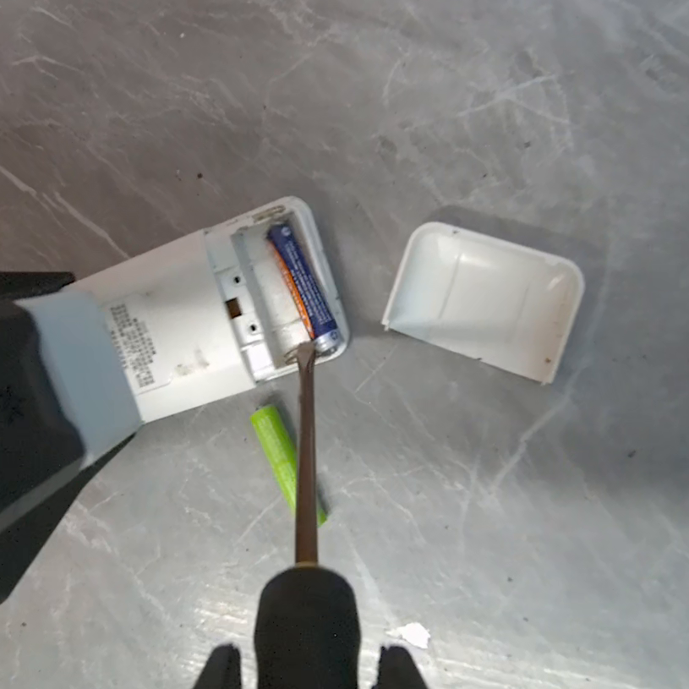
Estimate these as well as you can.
Picture-wise, does getting the white lid to the green battery require moving it down or up? down
In the wrist camera image, does the white lid need to be moved right or left to be at the green battery? left
